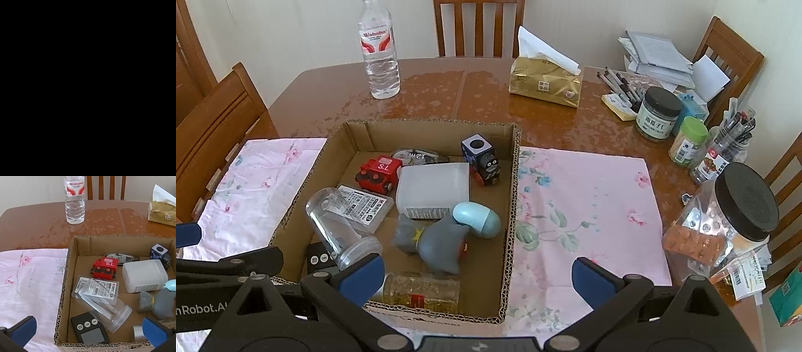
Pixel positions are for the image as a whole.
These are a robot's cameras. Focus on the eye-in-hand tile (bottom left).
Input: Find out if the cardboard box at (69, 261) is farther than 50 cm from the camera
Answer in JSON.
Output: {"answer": false}
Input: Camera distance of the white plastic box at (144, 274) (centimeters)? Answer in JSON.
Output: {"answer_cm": 32.2}
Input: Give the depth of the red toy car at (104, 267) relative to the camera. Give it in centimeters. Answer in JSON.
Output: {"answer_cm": 35.6}
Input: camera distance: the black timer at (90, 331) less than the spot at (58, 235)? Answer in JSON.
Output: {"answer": true}
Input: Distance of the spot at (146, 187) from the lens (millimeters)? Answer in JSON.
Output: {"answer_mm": 1214}
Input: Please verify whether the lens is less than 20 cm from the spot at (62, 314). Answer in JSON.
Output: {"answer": false}
